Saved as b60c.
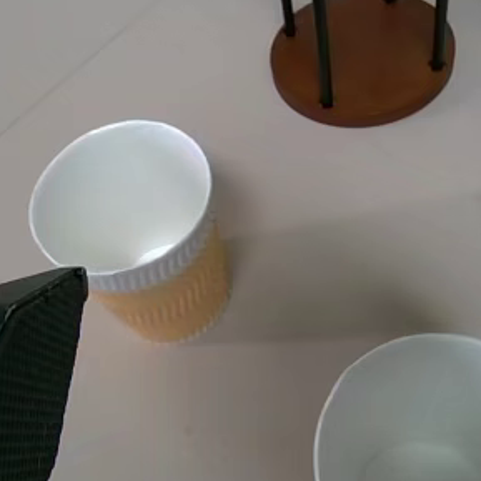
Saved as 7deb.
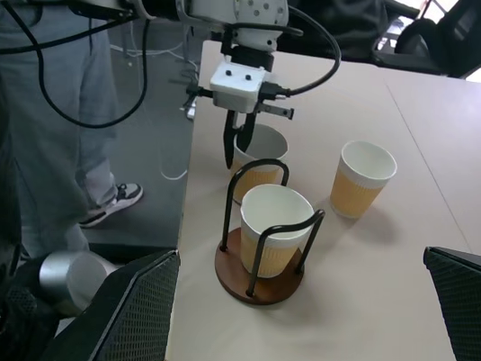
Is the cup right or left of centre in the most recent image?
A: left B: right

B

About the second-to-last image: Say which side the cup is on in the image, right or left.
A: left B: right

A

